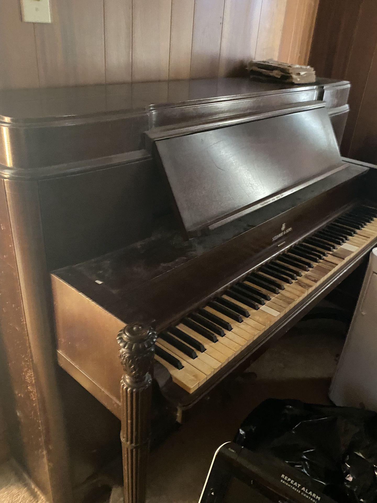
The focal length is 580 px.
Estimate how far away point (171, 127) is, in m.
1.09
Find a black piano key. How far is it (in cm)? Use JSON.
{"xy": [178, 344], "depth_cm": 101.4}
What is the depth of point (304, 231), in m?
1.45
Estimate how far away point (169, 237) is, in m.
1.15
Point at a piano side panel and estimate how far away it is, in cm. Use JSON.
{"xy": [88, 343], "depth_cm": 98.1}
